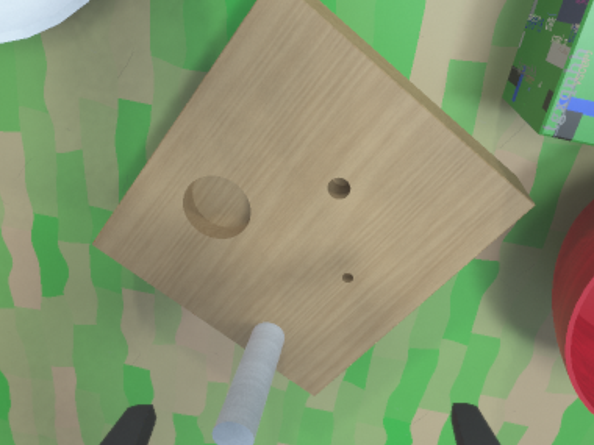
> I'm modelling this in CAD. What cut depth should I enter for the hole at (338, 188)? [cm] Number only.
1.4
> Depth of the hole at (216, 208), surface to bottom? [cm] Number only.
1.1
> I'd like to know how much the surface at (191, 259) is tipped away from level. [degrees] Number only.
0
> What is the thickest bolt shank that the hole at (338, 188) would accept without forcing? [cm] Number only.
0.9
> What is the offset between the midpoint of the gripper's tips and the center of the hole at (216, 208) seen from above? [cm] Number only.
5.0
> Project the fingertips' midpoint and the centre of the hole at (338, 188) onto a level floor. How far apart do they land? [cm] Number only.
2.7
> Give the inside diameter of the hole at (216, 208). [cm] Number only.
2.7
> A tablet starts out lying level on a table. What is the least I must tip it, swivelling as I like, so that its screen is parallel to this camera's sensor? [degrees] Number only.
28
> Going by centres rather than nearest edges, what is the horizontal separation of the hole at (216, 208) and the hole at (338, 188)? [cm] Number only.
4.9
